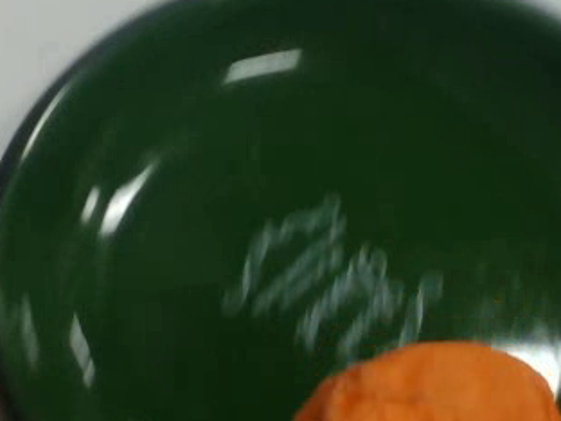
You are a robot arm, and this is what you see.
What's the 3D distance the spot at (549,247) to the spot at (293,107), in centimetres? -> 9.6 cm.
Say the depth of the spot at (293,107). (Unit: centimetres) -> 36.9 cm.
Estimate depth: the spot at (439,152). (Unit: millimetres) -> 363 mm.
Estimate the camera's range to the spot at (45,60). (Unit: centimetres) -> 38.8 cm.
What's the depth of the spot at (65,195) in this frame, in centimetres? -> 33.9 cm.
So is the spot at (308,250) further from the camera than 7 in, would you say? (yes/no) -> Yes.
